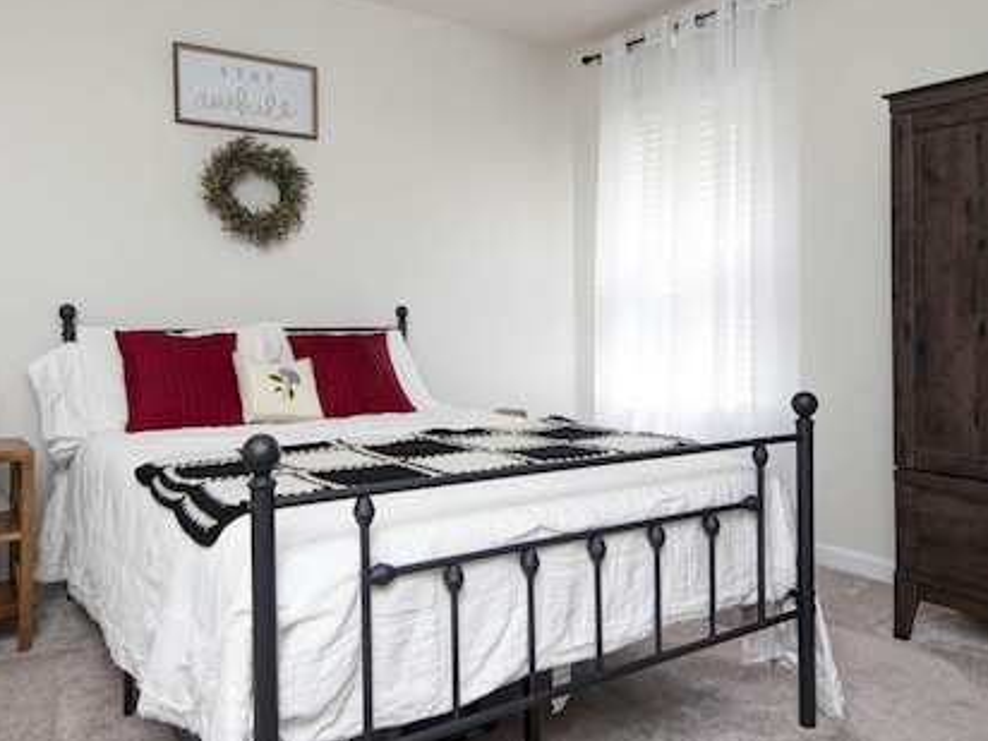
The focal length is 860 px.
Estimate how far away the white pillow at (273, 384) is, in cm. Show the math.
Edge pixels: (238, 388), (317, 388)
True size ≈ 29.1 cm
Size in the image = 317 - 238 = 79 px
Distance from the camera = focal length × true size / size in the image = 860 × 29.1 / 79 = 316.8 cm
